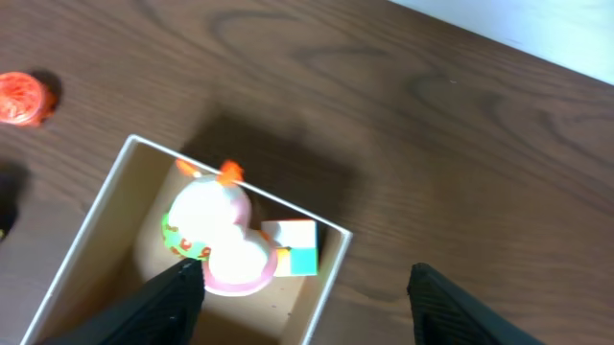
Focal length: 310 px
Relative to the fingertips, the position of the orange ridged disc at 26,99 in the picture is higher.
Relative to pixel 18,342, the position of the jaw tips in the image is higher.
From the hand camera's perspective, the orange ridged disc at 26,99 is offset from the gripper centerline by 0.4 inches up.
